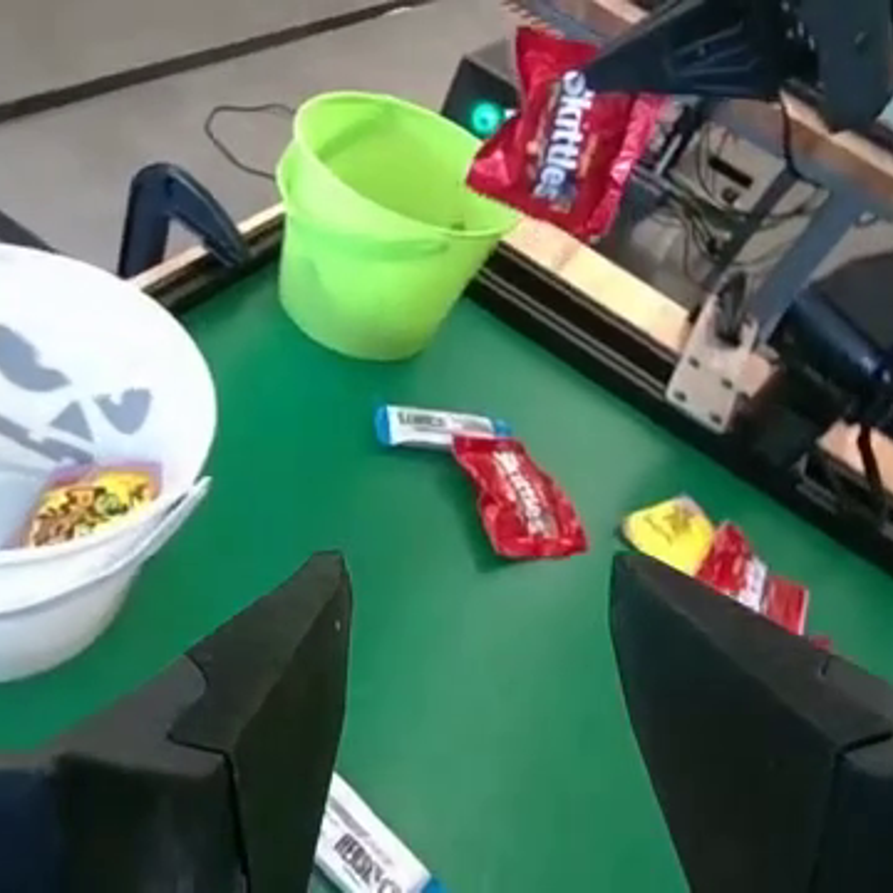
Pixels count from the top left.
If the wrist turned the camera toward the yellow packet at (668, 529), would it be turning left or right? -> right
After a horizontal flip of this frame, like a selfie preview, where would the yellow packet at (668, 529) appear: left or right? -> left
